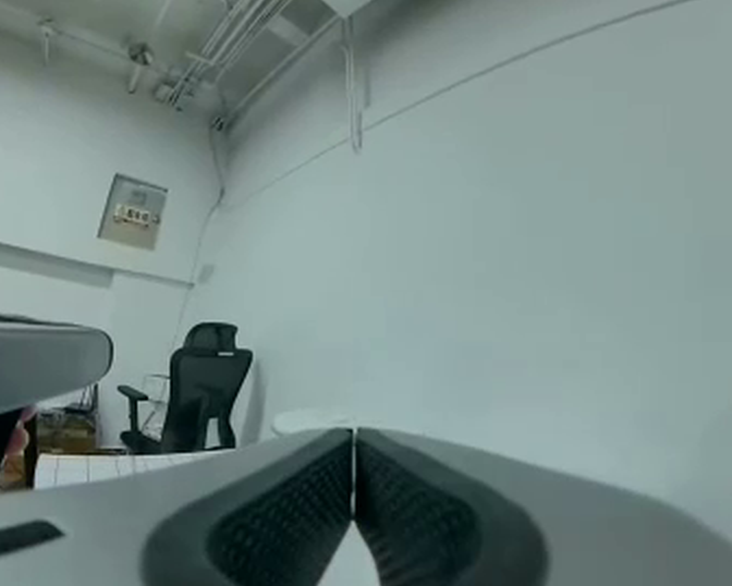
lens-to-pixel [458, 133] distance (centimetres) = 108.1
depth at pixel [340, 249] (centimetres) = 142.6
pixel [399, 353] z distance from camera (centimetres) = 113.3
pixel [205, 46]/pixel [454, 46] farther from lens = pixel [205, 46]
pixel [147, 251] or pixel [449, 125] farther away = pixel [147, 251]
